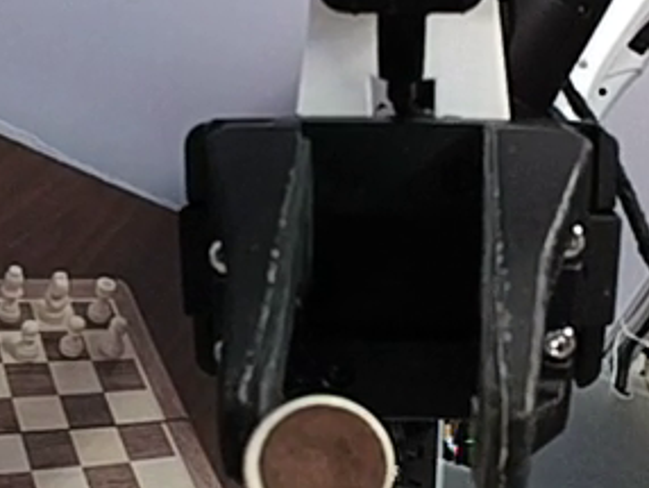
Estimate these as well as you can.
Distance from point (44, 71) to point (400, 486)? [m] Roughly is fine.
Answer:
Straight line: 0.55 m.
How far away does point (284, 432) sit from the point where this was shot? [m] Roughly is fine.
Answer:
It's 0.08 m away.
Need to know the nearer one: point (400, 486) or point (255, 289).
Answer:
Point (255, 289) is nearer.
So how far away from us is point (255, 318) in this picture? [m] Roughly is fine.
Answer:
I'd estimate 0.12 m.
Would you say point (545, 182) or point (44, 71) is farther from the camera?
Answer:
I'd go with point (44, 71).
Give me the direct distance from point (155, 189) to point (284, 432). [m] Roughly is fine.
Answer:
roughly 0.74 m
Find the distance between point (155, 189) and the camera. [m] Roughly is fine.
Answer:
It's 0.80 m away.
How distant is point (255, 289) from point (545, 182)? [m] Roughly is fine.
Answer:
About 0.06 m apart.
